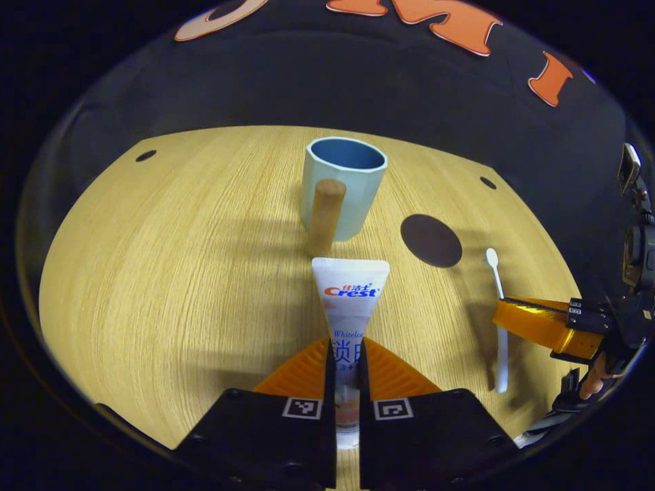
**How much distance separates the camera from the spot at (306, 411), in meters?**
0.059 meters

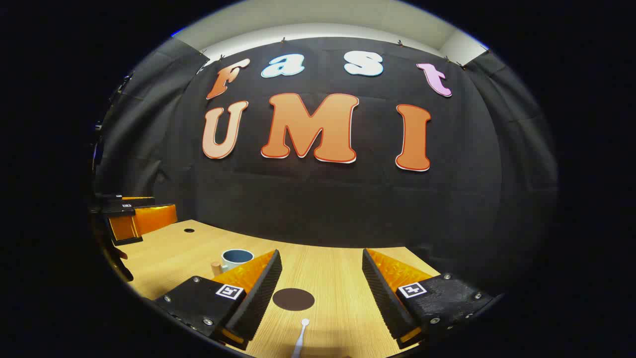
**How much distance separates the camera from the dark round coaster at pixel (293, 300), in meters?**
0.294 meters

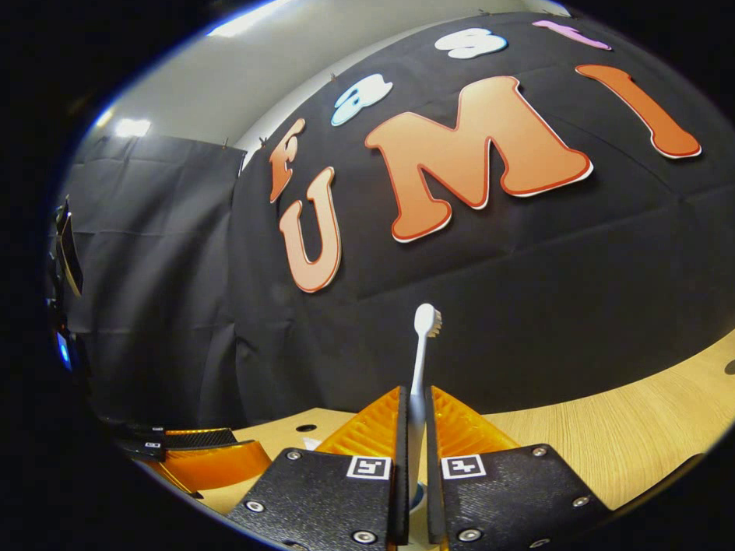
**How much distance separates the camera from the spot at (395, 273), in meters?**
0.464 meters

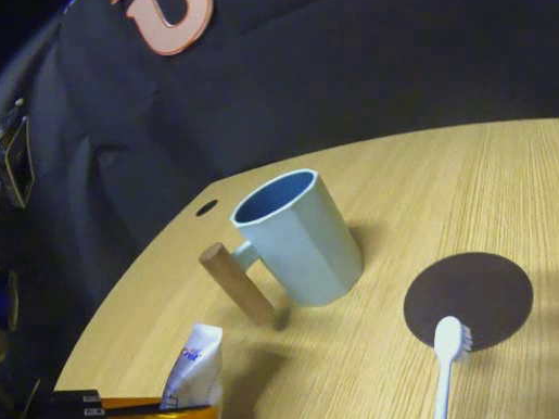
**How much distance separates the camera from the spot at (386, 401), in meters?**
0.184 meters

